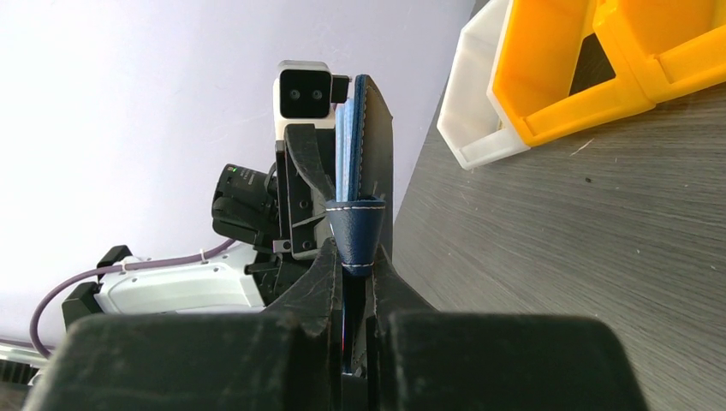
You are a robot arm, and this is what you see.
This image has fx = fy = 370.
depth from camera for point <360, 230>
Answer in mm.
108mm
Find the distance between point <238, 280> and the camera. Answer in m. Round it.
0.39m
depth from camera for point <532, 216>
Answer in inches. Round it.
14in
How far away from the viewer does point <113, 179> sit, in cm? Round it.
72cm
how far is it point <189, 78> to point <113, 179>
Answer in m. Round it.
0.25m
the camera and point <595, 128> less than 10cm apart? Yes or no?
no
